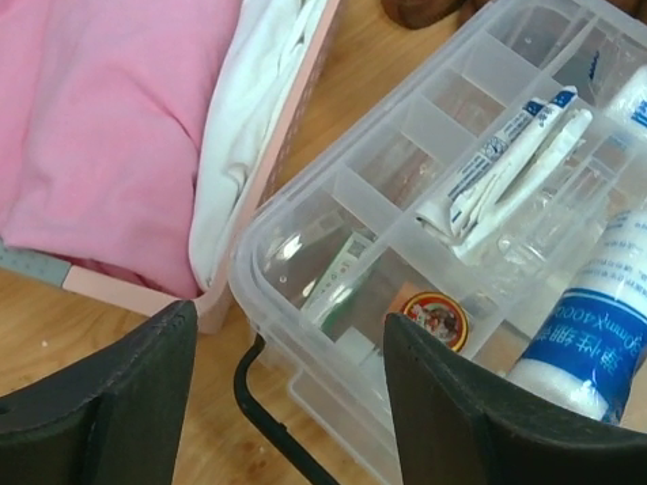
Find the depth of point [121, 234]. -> 23 centimetres
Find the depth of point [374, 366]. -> 19 centimetres
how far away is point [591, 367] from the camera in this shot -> 17 centimetres
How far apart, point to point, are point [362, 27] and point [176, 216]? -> 23 centimetres
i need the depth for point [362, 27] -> 39 centimetres
